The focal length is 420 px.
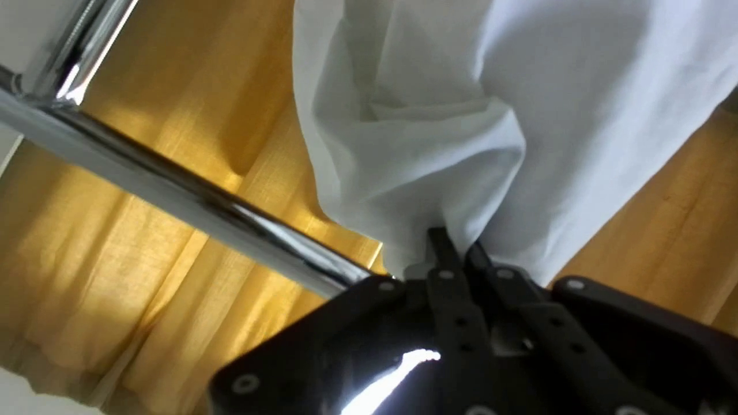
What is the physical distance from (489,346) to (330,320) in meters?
0.038

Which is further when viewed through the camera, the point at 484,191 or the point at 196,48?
the point at 196,48

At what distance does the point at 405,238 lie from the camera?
0.166m

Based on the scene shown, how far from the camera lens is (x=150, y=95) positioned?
3.351 ft

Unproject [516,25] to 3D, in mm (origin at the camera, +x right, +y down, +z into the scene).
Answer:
(48, -61, 140)

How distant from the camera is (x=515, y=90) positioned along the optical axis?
0.146m

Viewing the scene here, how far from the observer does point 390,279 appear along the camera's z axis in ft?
0.402

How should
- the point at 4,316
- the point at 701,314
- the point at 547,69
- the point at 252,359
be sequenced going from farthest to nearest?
1. the point at 701,314
2. the point at 4,316
3. the point at 547,69
4. the point at 252,359

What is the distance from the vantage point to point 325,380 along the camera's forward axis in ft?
0.307

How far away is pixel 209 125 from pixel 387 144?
101.3 centimetres

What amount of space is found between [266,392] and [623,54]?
14.4 centimetres

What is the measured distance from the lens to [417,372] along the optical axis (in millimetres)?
91

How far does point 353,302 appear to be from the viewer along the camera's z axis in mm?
112

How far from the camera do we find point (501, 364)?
0.091 metres

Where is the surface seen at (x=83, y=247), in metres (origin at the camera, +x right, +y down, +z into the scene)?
(-0.685, 0.091, 1.009)

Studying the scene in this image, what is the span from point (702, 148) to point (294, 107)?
46.19 inches

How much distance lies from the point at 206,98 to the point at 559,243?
105.5 centimetres

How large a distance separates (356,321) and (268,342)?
0.070 ft

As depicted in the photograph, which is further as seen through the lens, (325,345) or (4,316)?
(4,316)

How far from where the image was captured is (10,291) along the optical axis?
97.9 centimetres

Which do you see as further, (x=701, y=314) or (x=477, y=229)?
(x=701, y=314)

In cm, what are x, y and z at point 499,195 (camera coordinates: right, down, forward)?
(4.5, -0.5, 15.0)

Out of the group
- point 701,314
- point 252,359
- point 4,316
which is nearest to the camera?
point 252,359
